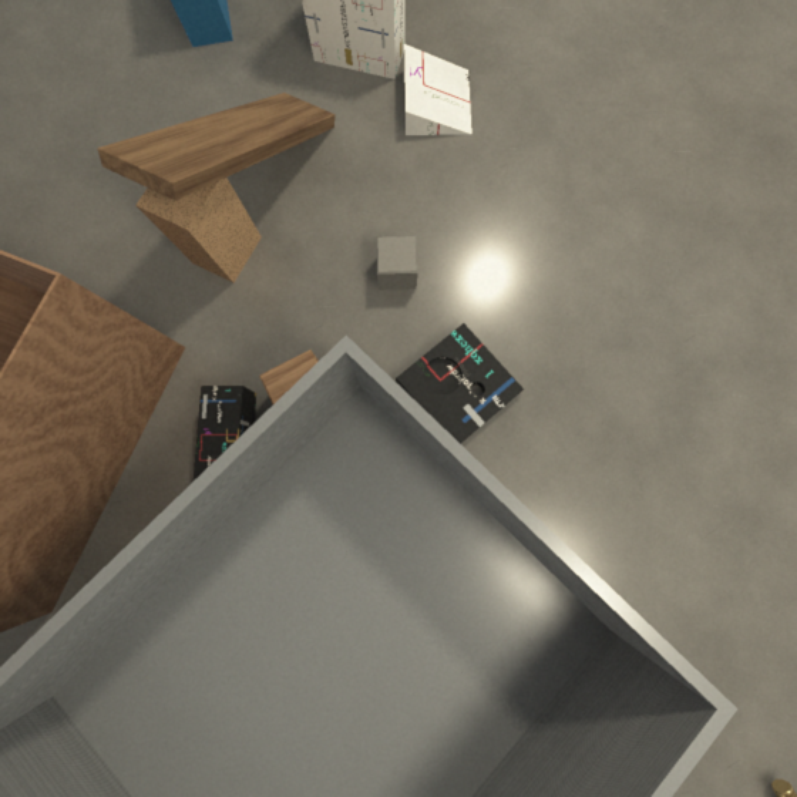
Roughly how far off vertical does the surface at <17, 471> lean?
0°.

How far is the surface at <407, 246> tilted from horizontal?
2°.

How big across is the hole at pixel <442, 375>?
3.2 centimetres.

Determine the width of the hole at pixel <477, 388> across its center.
1.2 centimetres.

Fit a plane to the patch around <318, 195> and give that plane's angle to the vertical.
90°.

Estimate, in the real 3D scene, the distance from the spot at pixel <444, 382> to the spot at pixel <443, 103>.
26.3 centimetres.

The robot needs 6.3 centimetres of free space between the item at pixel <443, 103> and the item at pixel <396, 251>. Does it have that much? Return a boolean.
True

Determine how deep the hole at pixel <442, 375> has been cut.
0.6 centimetres.

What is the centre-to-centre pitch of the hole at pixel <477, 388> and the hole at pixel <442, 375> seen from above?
3.0 centimetres.

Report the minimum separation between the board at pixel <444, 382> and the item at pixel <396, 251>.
5.2 centimetres.

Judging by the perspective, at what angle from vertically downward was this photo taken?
10°.

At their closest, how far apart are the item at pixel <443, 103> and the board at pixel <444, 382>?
19.0 centimetres.

